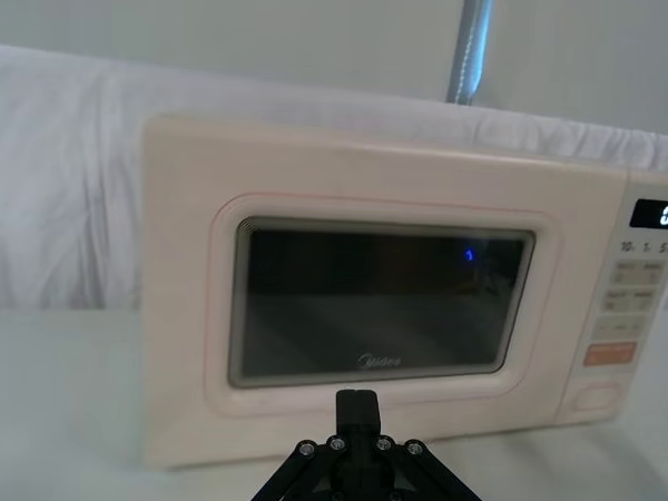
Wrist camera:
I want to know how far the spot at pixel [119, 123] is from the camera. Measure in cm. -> 56 cm
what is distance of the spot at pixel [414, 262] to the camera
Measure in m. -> 0.32 m
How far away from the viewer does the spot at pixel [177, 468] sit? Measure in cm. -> 33 cm
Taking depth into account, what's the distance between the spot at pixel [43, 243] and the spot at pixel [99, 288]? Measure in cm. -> 9 cm
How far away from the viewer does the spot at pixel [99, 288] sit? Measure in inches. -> 24 in
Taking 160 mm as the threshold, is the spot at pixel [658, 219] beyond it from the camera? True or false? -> true
